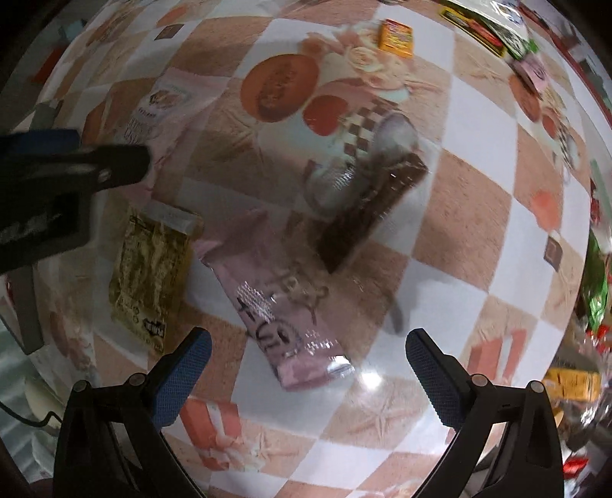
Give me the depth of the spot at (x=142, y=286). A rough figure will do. ~13 centimetres
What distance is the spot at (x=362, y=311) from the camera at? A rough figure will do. ~13 centimetres
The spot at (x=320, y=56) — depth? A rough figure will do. ~12 centimetres
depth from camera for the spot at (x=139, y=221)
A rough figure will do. ~13 centimetres
